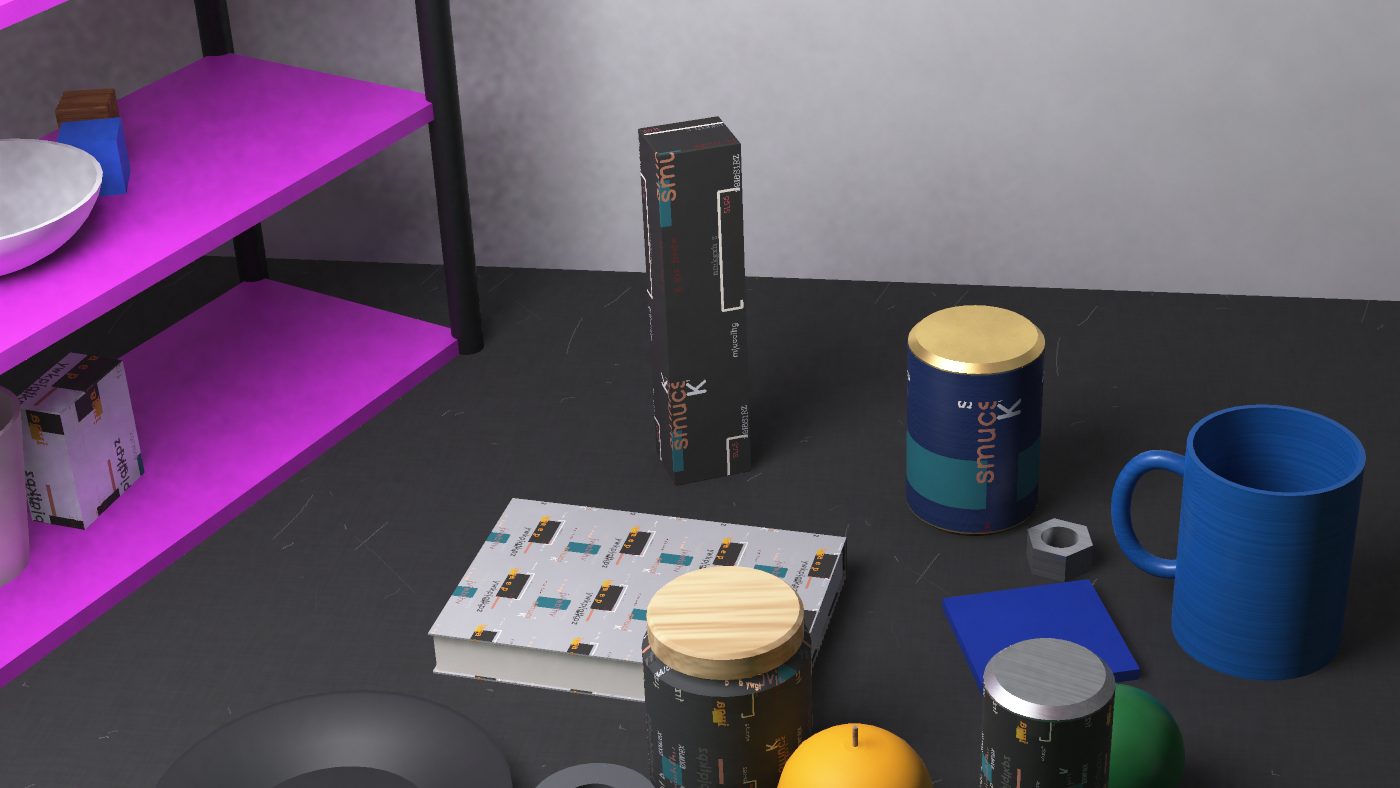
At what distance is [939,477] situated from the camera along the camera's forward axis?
1.191 meters

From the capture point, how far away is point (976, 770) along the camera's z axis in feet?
3.399

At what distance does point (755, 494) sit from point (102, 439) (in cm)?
37.2

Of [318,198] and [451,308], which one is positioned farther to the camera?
[318,198]

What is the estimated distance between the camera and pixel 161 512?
48.82 inches

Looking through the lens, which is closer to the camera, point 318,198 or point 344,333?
point 344,333

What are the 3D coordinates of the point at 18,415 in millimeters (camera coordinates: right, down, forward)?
(-362, 11, 1155)

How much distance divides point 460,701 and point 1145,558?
36.0 centimetres

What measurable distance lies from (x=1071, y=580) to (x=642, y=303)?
412 millimetres

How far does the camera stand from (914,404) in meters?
1.187

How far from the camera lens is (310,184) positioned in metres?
1.242

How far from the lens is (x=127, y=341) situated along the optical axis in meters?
1.444

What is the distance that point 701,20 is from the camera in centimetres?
144.8

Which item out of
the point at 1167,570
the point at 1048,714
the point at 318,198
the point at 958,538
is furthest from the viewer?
the point at 318,198

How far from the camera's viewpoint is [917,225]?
149.9 cm

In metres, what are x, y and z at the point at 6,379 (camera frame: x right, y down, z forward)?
(-0.448, -0.009, 1.405)

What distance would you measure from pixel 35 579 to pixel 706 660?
16.95 inches
